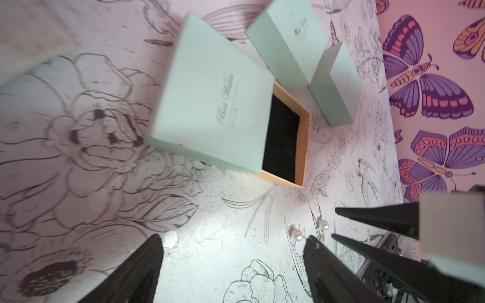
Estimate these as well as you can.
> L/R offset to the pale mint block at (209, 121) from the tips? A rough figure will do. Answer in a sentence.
The lateral shift required before the jaws line up with the pale mint block at (209, 121) is 2cm left.
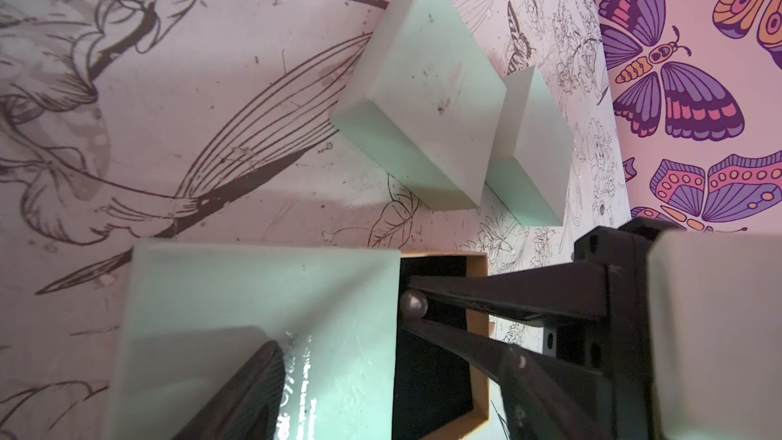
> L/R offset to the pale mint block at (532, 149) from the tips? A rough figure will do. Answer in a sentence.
The lateral shift required before the jaws line up with the pale mint block at (532, 149) is 11cm right.
